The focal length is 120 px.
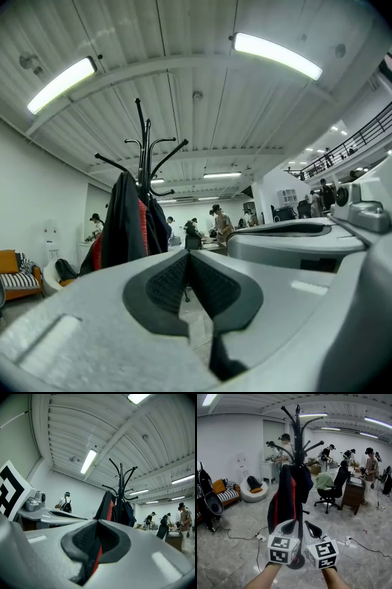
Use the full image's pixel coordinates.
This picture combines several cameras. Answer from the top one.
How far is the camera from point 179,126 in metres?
1.897

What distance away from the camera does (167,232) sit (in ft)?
1.391

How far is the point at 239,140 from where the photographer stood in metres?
2.456

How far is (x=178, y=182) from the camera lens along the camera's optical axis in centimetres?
435.6

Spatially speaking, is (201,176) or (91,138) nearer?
(91,138)

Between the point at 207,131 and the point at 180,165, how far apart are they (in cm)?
145.9

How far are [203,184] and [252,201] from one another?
2213 millimetres

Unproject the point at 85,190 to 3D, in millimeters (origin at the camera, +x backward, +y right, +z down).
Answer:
(-2559, -3240, -136)

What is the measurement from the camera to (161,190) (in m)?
4.303

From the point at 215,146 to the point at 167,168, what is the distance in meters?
1.599

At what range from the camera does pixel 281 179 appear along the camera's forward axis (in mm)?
4805

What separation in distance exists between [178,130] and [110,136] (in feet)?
4.448

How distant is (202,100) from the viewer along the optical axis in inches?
56.45

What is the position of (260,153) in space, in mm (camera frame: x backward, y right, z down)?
(-2747, 1714, -1110)

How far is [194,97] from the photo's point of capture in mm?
1341

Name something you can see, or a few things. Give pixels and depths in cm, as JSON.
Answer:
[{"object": "rack", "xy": [143, 146], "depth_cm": 44.5}]

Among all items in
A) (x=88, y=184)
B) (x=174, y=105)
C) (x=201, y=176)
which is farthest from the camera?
(x=201, y=176)

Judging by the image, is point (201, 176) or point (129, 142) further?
point (201, 176)
